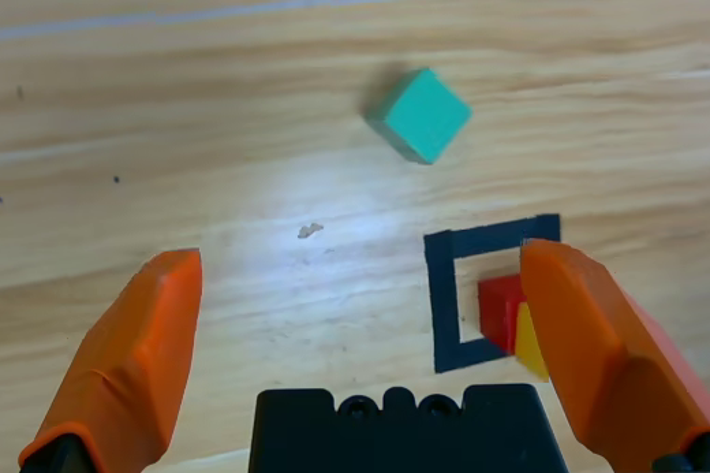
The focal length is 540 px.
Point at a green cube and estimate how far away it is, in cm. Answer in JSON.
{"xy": [422, 112], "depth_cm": 30.7}
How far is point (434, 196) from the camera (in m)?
0.361
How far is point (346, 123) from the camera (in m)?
0.341
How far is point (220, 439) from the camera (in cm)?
36.5
